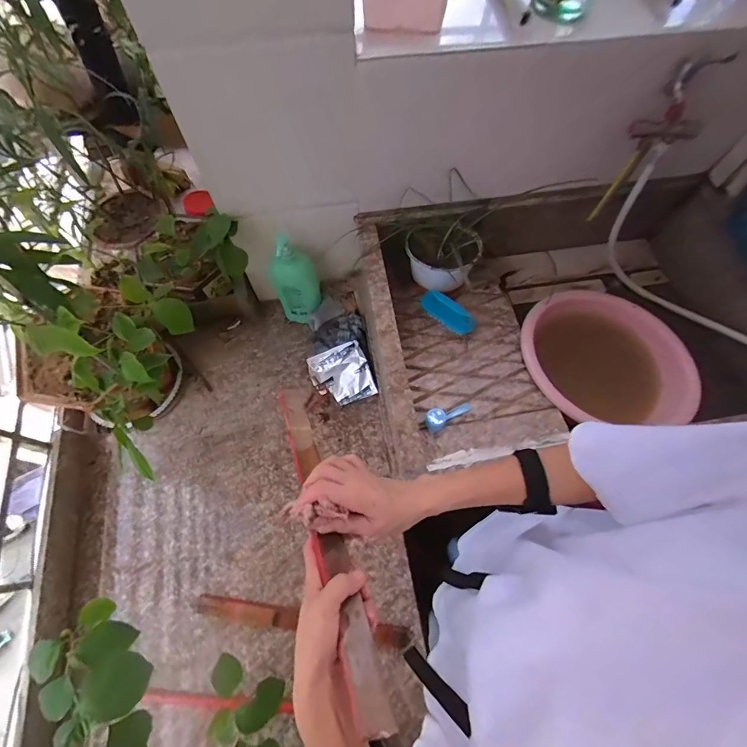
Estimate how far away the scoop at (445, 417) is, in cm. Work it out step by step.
Edge pixels: (428, 430), (468, 403)
Real size across the line of sight ≈ 8.9 cm
Size in pixels = √((468 − 428)² + (430 − 403)²) = 48 px
Focal length ≈ 390 px
Depth = focal length × real size ÷ size in pixels = 390 × 8.9 ÷ 48 = 72.3 cm
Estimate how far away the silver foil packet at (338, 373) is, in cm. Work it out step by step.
Edge pixels: (313, 385), (369, 365)
Real size across the line of sight ≈ 14.5 cm
Size in pixels = √((369 − 313)² + (385 − 365)²) = 59 px
Depth = focal length × real size ÷ size in pixels = 390 × 14.5 ÷ 59 = 95.8 cm
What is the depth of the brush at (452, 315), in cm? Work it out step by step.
Edge pixels: (423, 294), (473, 331)
Real size across the line of sight ≈ 12.8 cm
Size in pixels = √((473 − 423)² + (331 − 294)²) = 62 px
Depth = focal length × real size ÷ size in pixels = 390 × 12.8 ÷ 62 = 80.5 cm
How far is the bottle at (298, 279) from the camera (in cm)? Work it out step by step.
Edge pixels: (277, 237), (312, 318)
Real size across the line of sight ≈ 20.4 cm
Size in pixels = √((312 − 277)² + (318 − 237)²) = 88 px
Depth = focal length × real size ÷ size in pixels = 390 × 20.4 ÷ 88 = 90.4 cm
